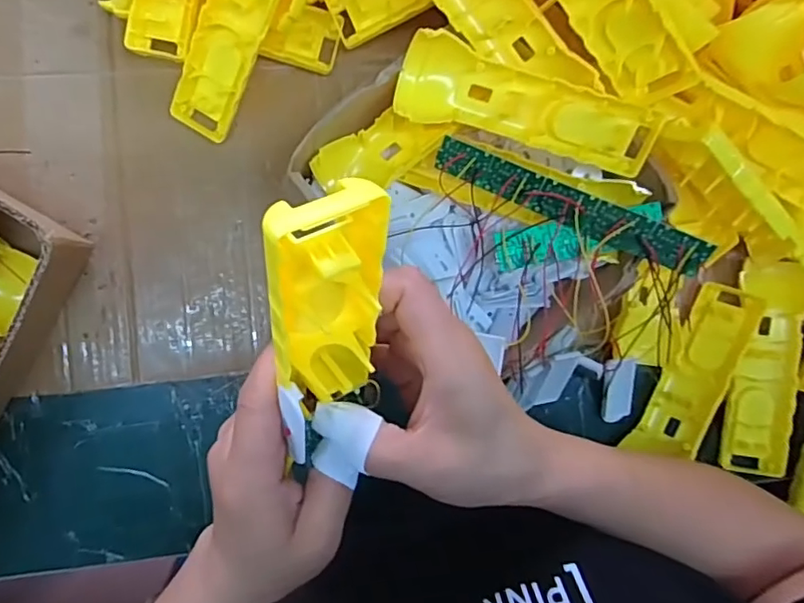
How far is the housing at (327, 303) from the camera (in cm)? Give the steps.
Edges: (308, 201), (306, 460)
Physical size ≈ 9.5 cm
Size in the image = √((308 - 306)² + (460 - 201)²) = 259 px
Focal length ≈ 570 px
Depth = focal length · physical size / size in the image = 570 · 9.5 / 259 = 20.9 cm
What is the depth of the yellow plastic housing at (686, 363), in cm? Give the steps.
Edges: (734, 288), (656, 454)
Physical size ≈ 13.9 cm
Size in the image = √((734 - 656)² + (454 - 288)²) = 183 px
Depth = focal length · physical size / size in the image = 570 · 13.9 / 183 = 43.3 cm
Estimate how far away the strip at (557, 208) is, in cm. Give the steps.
Edges: (436, 157), (703, 261)
Physical size ≈ 18.3 cm
Size in the image = √((703 - 436)² + (261 - 157)²) = 287 px
Depth = focal length · physical size / size in the image = 570 · 18.3 / 287 = 36.3 cm
